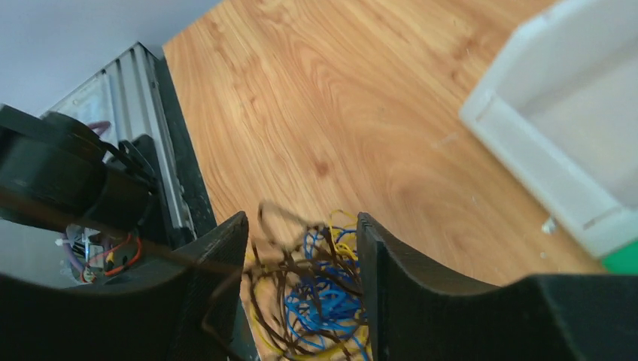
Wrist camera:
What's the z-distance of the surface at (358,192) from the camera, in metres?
Around 0.270 m.
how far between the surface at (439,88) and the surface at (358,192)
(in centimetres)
Around 11.6 cm.
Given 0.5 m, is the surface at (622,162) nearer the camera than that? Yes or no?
Yes.
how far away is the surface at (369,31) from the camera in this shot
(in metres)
Around 0.340 m.
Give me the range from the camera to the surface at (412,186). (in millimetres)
Around 255 mm.
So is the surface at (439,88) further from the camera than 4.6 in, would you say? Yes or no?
Yes.
